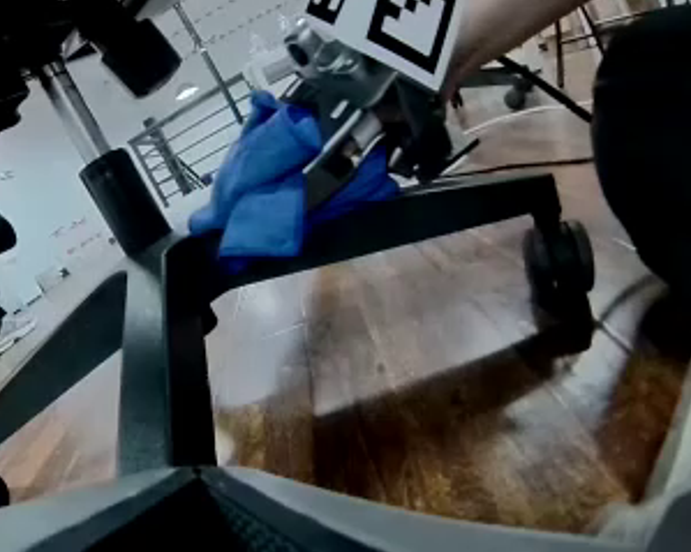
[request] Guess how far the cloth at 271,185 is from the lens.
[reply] 211 mm
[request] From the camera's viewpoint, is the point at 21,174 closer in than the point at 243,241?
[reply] No
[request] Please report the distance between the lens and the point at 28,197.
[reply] 2389 mm
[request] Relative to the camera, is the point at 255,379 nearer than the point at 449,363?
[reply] No
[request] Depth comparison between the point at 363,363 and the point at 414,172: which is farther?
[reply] The point at 363,363
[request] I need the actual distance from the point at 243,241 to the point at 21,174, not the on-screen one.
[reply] 3757 mm
